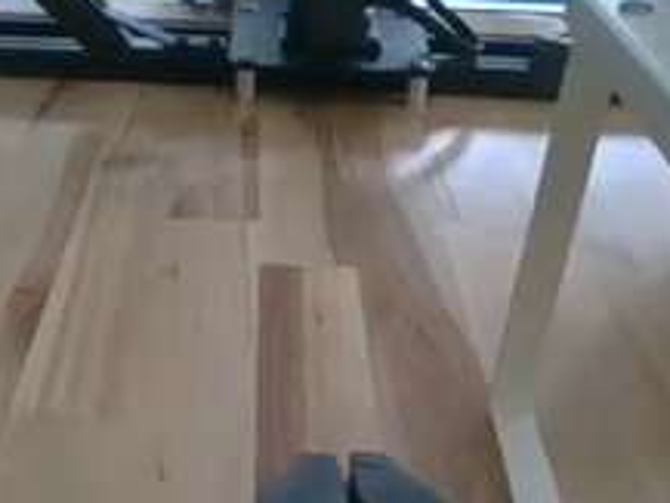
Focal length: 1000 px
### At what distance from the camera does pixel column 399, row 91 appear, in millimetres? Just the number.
633

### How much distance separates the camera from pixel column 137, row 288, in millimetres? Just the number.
423

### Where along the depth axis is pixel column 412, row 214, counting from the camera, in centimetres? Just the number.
49.9

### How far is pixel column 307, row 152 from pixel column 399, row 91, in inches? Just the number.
4.1

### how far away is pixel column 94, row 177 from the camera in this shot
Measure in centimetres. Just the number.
51.1

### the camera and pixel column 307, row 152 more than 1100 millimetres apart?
No.

